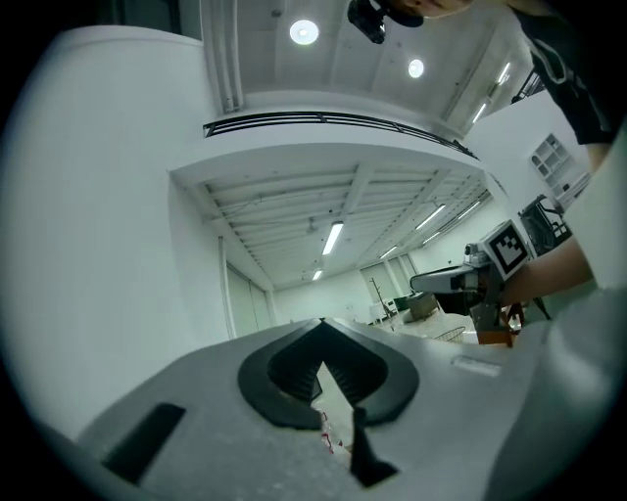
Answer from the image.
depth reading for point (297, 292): 5.11 metres
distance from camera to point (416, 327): 3.24 metres
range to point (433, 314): 3.48 metres
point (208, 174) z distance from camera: 1.00 metres
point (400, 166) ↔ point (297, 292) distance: 4.67 metres
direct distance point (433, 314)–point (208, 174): 5.60 metres
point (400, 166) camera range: 1.93 metres
